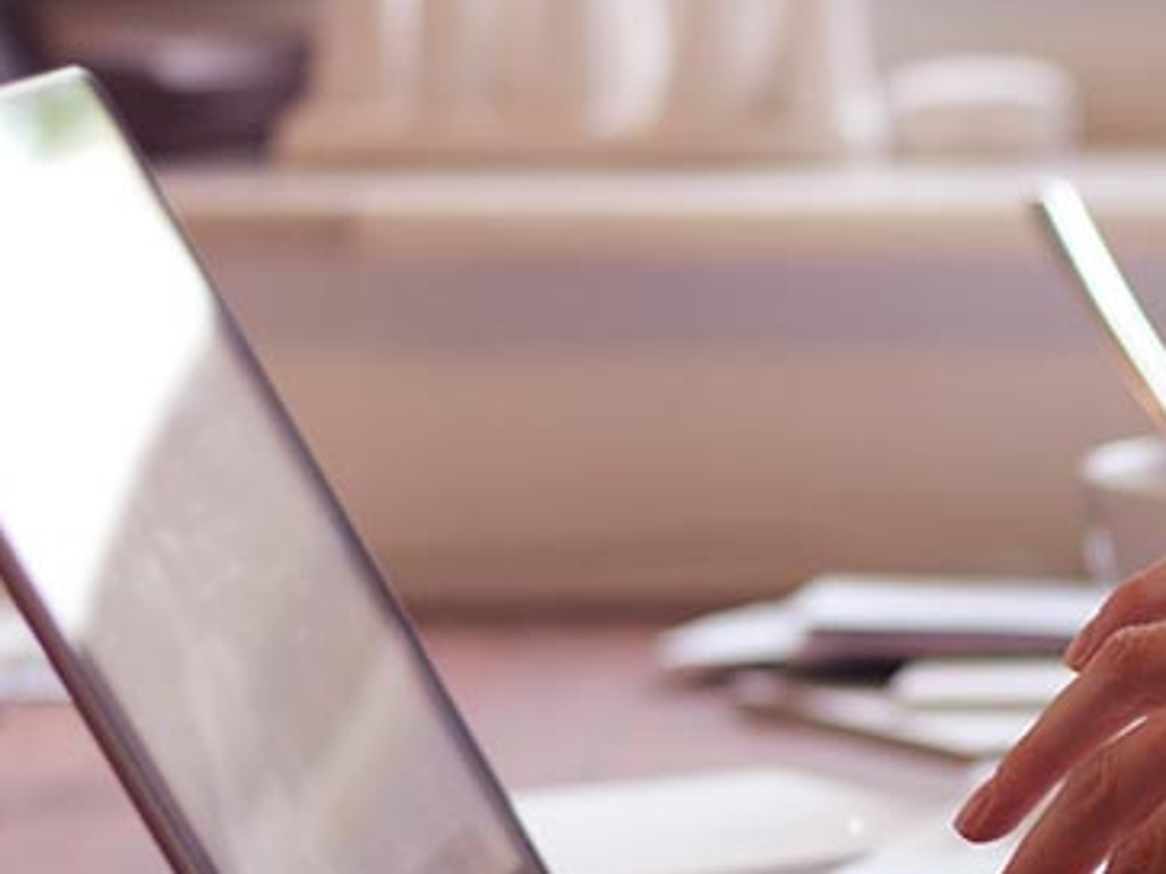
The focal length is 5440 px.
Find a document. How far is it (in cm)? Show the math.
Pixel: (705, 827)
Edges: (531, 837), (926, 811)
Size in pixels = √((926 - 531)² + (837 - 811)²) = 396 px
Real size ≈ 9.6 cm
Depth = focal length · real size / size in pixels = 5440 · 9.6 / 396 = 131.9 cm
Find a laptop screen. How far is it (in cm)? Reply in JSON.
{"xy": [181, 576], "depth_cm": 105.6}
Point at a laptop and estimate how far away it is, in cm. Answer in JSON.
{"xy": [451, 869], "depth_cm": 111.7}
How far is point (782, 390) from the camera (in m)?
1.790
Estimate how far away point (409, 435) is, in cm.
180.4
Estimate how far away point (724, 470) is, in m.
1.797
